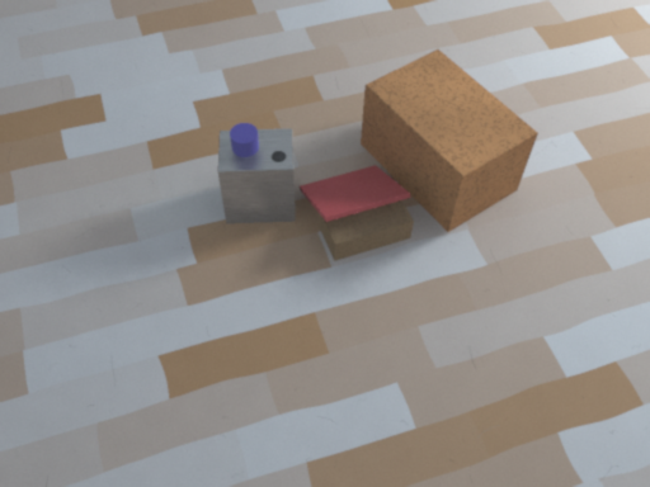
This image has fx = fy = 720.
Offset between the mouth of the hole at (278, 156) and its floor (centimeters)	1.2
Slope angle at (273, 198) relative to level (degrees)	90
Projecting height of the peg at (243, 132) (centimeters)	1.7
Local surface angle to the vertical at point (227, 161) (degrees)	90
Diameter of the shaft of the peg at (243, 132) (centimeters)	2.3
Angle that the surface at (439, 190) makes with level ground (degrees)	90
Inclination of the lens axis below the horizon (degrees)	55
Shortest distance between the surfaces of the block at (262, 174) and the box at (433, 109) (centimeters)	8.0
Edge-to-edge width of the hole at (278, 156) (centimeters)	1.3
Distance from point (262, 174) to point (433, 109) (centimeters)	16.0
